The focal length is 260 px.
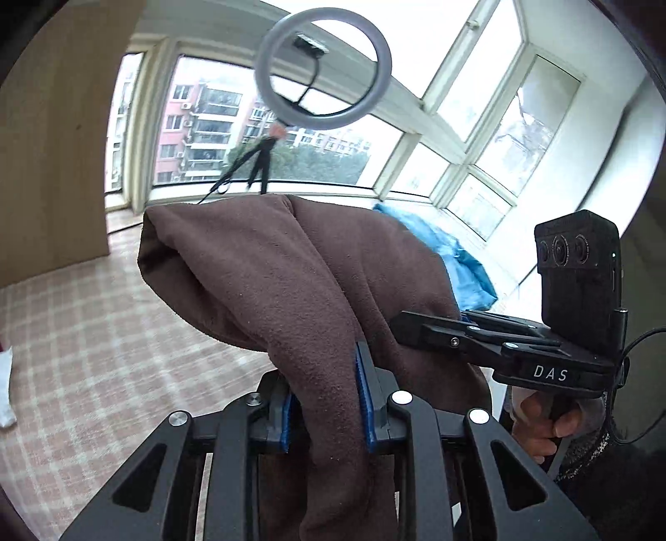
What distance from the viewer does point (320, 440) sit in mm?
79

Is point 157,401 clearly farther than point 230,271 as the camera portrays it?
Yes

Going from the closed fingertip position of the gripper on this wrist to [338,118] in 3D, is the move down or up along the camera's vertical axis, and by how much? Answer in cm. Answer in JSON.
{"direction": "up", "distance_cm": 32.9}

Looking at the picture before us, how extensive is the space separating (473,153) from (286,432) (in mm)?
1966

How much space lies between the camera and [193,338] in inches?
11.87

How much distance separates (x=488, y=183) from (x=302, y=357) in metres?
1.85

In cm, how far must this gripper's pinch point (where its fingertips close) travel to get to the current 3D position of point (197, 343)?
24.6

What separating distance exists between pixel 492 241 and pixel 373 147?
1.11 m

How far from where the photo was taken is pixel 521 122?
115.4 cm

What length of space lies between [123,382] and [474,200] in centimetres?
192.4

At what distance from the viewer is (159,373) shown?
244 mm

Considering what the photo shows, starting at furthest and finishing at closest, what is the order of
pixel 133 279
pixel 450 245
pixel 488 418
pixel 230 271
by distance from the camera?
1. pixel 450 245
2. pixel 133 279
3. pixel 230 271
4. pixel 488 418

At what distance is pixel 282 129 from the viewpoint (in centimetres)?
40.3

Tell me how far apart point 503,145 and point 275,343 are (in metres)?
2.02

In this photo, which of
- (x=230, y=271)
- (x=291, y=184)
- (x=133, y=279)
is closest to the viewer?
(x=230, y=271)

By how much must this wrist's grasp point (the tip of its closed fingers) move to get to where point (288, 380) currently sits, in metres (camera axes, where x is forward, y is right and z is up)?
(-0.044, -0.014, 0.000)

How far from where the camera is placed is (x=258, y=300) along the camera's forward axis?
0.308 feet

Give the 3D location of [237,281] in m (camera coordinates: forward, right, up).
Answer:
(0.096, -0.036, 0.000)

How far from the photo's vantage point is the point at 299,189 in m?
0.72

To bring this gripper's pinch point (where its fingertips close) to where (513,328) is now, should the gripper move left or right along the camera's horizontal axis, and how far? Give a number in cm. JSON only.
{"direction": "right", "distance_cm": 13.4}

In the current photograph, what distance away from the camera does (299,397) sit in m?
0.08

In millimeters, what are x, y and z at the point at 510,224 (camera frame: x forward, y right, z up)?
(1326, 1173, 371)

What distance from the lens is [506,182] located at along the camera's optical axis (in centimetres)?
136.2

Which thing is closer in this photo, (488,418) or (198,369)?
(488,418)

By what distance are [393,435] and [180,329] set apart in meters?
0.32

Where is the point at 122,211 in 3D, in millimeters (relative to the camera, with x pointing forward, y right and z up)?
(368, -407, 137)

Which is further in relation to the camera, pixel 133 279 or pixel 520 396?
pixel 133 279
